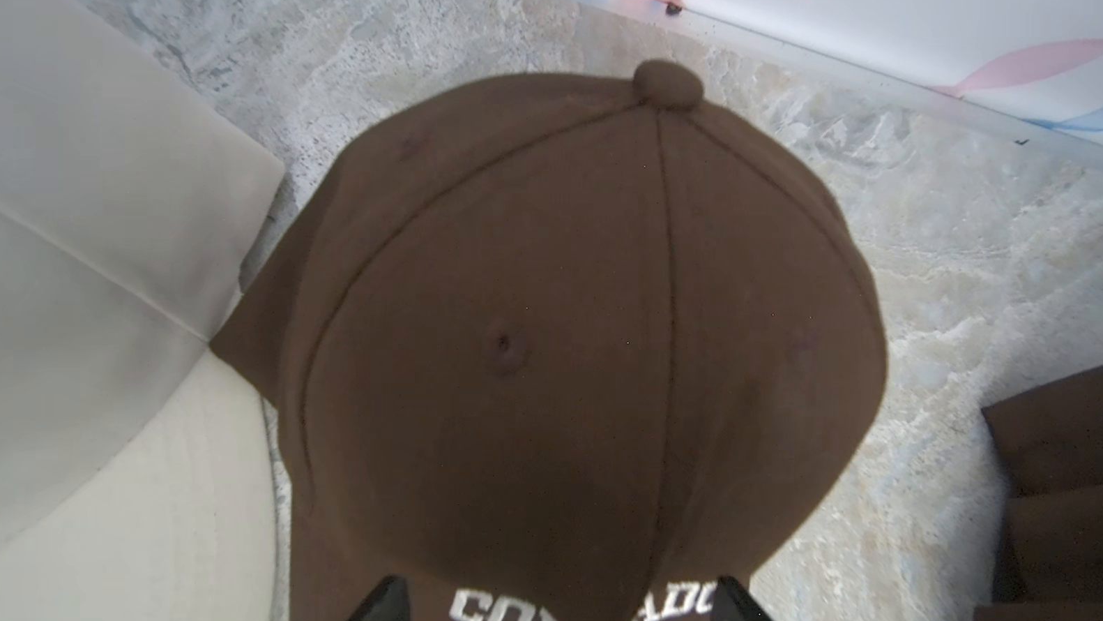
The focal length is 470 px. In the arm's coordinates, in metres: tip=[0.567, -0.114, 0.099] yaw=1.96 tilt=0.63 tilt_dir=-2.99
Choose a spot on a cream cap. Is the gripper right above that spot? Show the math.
Cream cap: pixel (47, 250)
Spot straight below the gripper: (526, 508)
Offset right in the image ~ -0.109 m
Offset up in the image ~ 0.066 m
Image right, in the arm's axes = (cos(yaw), sin(yaw)) = (cos(1.96), sin(1.96)) = (-0.379, 0.925)
Image up, in the arm's axes = (-sin(yaw), cos(yaw)) = (-0.925, -0.379)
Move = offset right * image right + offset up * image up = -0.109 * (-0.379, 0.925) + 0.066 * (-0.925, -0.379) = (-0.020, -0.126) m
Goal = tip + move = (0.567, -0.114) + (-0.020, -0.126) = (0.547, -0.240) m
Length of the move = sqrt((-0.020)**2 + (-0.126)**2) = 0.128 m
Lined up (within 0.02 m)? 0.128 >= 0.02, so no
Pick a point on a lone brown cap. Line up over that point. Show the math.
Lone brown cap: pixel (575, 338)
Spot straight below the gripper: (526, 508)
Offset right in the image ~ 0.000 m
Offset up in the image ~ 0.047 m
Image right, in the arm's axes = (cos(yaw), sin(yaw)) = (cos(1.96), sin(1.96)) = (-0.379, 0.925)
Image up, in the arm's axes = (-sin(yaw), cos(yaw)) = (-0.925, -0.379)
Move = offset right * image right + offset up * image up = 0.000 * (-0.379, 0.925) + 0.047 * (-0.925, -0.379) = (-0.043, -0.018) m
Goal = tip + move = (0.567, -0.114) + (-0.043, -0.018) = (0.524, -0.132) m
Length of the move = sqrt((-0.043)**2 + (-0.018)**2) = 0.047 m
Lined up before moving (within 0.02 m)? 0.047 >= 0.02, so no
